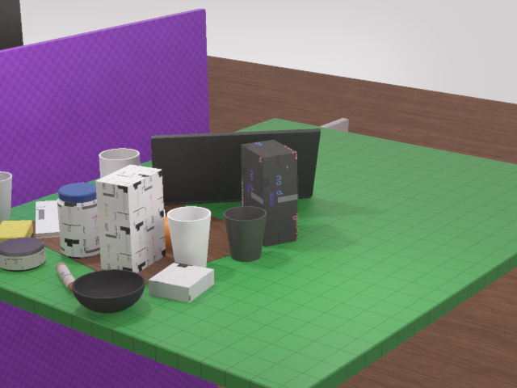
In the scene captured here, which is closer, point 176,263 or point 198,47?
point 176,263

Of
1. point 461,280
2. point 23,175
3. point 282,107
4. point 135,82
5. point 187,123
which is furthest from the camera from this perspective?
point 282,107

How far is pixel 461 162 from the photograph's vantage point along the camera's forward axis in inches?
99.46

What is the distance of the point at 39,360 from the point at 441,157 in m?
1.08

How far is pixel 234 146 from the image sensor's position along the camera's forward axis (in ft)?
7.07

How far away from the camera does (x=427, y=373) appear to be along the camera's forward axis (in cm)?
343.6

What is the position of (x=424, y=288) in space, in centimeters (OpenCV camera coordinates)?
(27.5, 15.6, 186.8)

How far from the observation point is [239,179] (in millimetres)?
2235

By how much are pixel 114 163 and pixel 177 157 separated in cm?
13.9

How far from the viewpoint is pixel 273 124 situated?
284.9 centimetres

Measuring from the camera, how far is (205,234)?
6.323ft

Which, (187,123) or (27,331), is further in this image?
(187,123)

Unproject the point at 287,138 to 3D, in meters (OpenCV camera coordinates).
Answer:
(0.056, -0.106, 2.151)

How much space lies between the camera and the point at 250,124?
618.7 centimetres

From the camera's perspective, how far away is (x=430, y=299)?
5.988 ft

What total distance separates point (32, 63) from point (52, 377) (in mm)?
787

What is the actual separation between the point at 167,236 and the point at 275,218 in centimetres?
19.7
